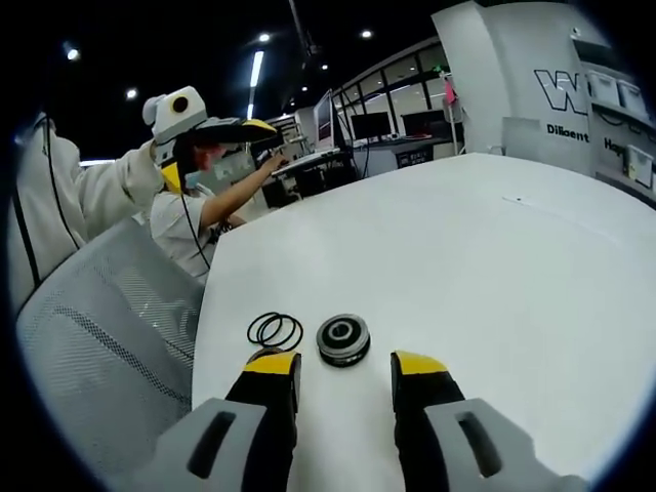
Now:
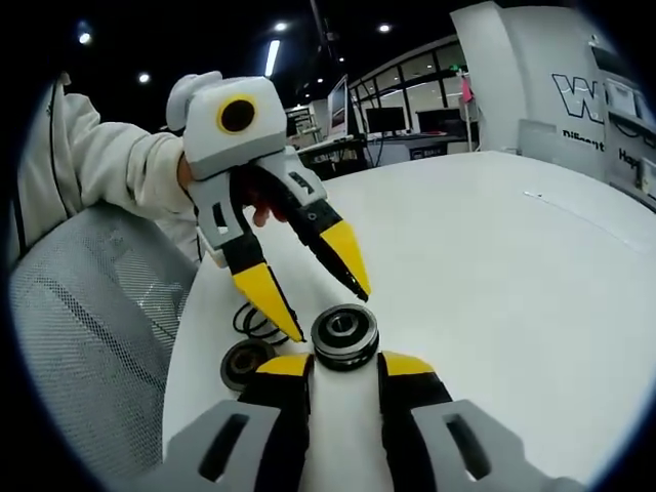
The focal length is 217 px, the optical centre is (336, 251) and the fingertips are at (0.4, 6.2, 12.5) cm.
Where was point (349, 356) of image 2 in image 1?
[347, 355]
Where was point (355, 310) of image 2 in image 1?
[350, 318]
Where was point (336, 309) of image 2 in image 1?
[335, 318]
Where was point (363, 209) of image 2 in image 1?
[353, 221]
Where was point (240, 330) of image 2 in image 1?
[254, 341]
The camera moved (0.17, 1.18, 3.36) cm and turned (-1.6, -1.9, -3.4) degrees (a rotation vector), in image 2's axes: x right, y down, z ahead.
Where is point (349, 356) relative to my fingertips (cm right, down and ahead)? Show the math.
Same point in image 1: (347, 355)
Lens distortion: small
Corrected for the turn = (347, 355) rotated by (1.6, 1.9, 3.4) degrees = (348, 348)
Parallax in y = 348 - 356 = -8 px, too small to triangulate
Estimated depth ~ 11.1 cm
Right of the camera ~ 0.7 cm
Down from the camera ~ 5.9 cm
From the fingertips = (right, down, depth) - fingertips = (0.7, 5.9, 11.1) - (0.4, 6.2, 12.5) = (0.3, -0.3, -1.4) cm
Would the fingertips close on that exact spot? yes
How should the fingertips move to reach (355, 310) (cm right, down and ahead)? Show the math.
Same point in image 1: (350, 318)
Lens distortion: small
Corrected for the turn = (350, 318) rotated by (1.6, 1.9, 3.4) degrees = (353, 312)
Parallax in x = 353 - 355 = -2 px, too small to triangulate
Estimated depth ~ 13.2 cm
Right of the camera = (x - centre x) * depth / focal length = (355 - 336) * 13.2 / 217 = 1.2 cm
Down from the camera = (y - centre y) * depth / focal length = (310 - 251) * 13.2 / 217 = 3.6 cm
From the fingertips = (right, down, depth) - fingertips = (1.2, 3.6, 13.2) - (0.4, 6.2, 12.5) = (0.8, -2.6, 0.7) cm
Would the fingertips close on that exact spot? no
